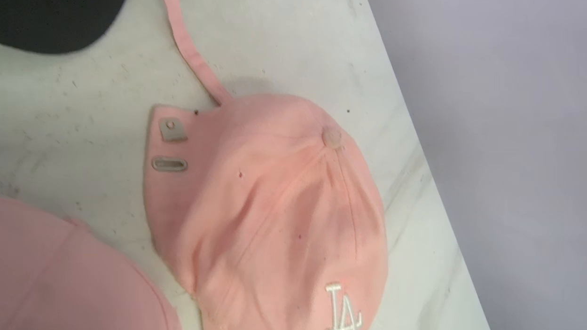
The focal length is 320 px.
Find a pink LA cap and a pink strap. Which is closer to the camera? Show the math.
Pink LA cap: pixel (263, 199), depth ~ 21.6 cm
Pink strap: pixel (195, 60), depth ~ 28.3 cm
Comparison: 21.6 < 28.3
Answer: pink LA cap
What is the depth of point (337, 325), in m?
0.214
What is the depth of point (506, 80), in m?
0.451
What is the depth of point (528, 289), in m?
0.464
